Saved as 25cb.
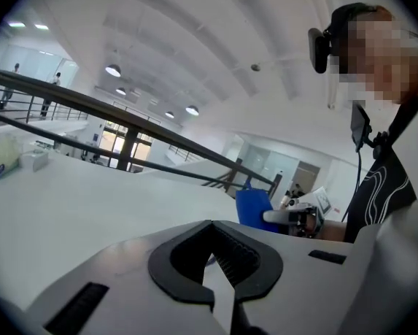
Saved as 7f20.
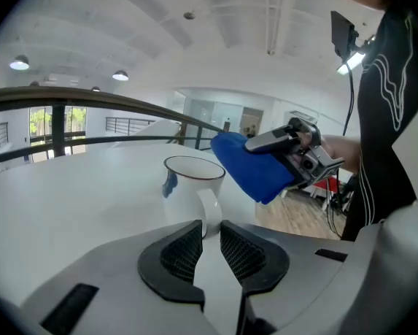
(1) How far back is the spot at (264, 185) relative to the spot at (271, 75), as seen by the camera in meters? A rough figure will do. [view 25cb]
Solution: 1.5
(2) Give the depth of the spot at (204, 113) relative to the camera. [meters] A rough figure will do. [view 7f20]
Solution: 5.1
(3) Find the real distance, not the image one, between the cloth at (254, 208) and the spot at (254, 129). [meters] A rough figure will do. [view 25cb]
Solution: 3.8
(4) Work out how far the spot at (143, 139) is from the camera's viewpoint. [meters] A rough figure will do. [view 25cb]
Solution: 6.1
